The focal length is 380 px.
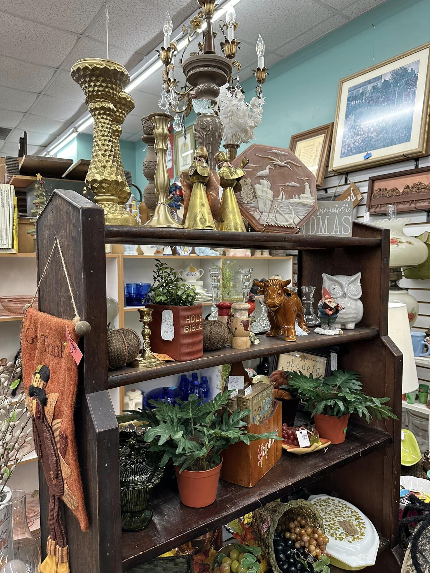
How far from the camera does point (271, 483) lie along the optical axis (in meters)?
1.13

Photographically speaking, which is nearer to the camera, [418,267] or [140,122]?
[418,267]

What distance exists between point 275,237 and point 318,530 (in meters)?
1.04

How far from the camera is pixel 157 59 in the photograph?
10.7ft

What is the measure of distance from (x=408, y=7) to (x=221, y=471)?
2.99m

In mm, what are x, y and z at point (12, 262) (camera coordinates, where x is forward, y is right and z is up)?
(2344, -1248, 151)

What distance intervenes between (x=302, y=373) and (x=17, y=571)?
3.80ft

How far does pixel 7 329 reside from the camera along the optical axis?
233 cm

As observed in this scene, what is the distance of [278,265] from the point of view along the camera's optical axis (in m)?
3.71

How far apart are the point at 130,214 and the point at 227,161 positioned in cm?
36

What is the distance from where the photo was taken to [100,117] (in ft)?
3.40

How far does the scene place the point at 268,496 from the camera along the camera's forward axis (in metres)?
1.07

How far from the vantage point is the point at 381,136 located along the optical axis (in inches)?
100

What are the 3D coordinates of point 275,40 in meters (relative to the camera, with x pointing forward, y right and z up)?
(3.09, 0.49, 1.99)

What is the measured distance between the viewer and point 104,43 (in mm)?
3113

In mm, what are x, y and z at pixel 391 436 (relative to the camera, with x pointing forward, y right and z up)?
(1446, 672, -569)

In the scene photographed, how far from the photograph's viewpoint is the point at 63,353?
83 cm

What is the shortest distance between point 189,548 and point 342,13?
3.35 m

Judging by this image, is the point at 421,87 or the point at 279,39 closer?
the point at 421,87

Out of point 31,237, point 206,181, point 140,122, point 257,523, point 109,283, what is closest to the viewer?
point 206,181

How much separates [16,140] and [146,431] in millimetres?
5660

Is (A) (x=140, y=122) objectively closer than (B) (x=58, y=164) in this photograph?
No

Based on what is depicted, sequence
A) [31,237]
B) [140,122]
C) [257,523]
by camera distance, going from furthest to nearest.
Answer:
[140,122] → [31,237] → [257,523]
